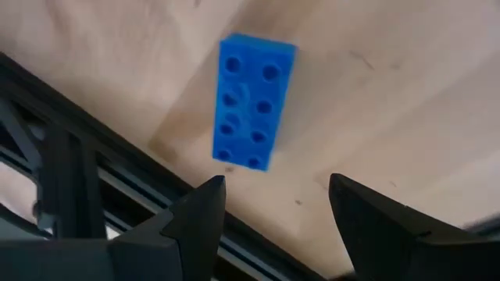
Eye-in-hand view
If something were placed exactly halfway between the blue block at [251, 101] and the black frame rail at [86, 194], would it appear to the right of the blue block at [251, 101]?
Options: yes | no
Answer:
no
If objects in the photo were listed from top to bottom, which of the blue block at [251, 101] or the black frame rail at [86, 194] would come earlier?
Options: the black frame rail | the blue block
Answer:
the blue block
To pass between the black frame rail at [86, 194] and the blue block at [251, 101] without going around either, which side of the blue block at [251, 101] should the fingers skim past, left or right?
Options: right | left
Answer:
left
